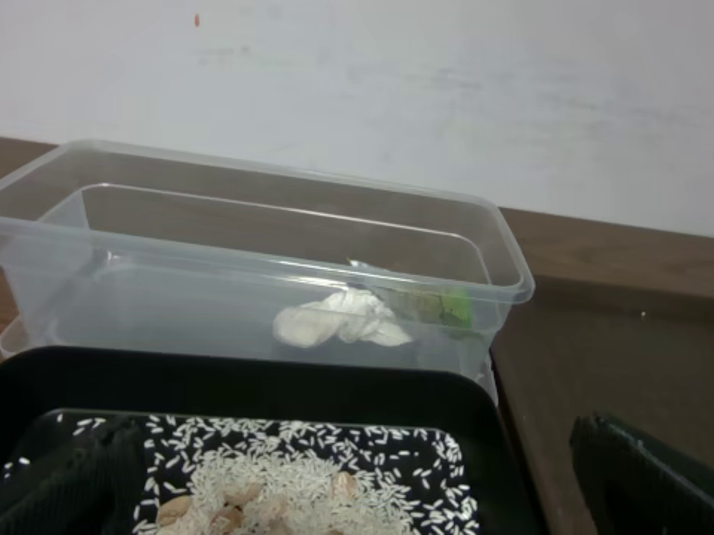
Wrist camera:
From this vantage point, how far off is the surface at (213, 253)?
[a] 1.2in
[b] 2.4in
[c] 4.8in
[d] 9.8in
d
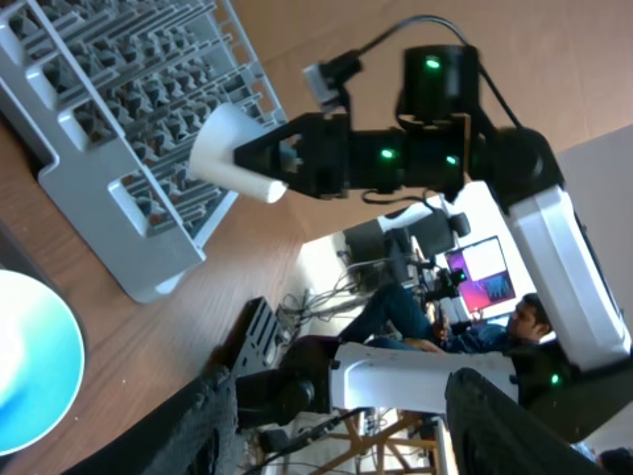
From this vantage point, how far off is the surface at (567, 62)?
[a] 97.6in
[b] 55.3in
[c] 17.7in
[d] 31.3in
d
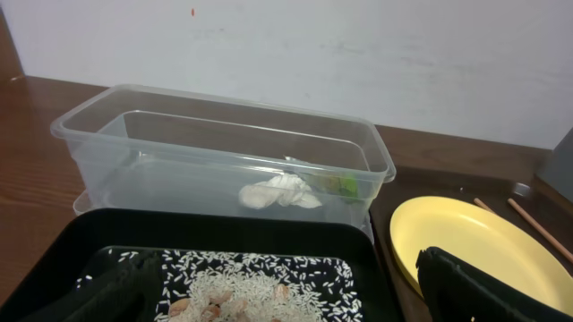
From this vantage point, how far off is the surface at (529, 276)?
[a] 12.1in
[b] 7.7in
a
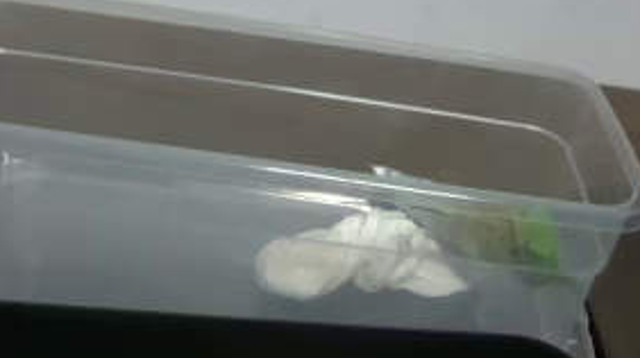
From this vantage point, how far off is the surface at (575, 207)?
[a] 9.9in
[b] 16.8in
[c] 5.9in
a
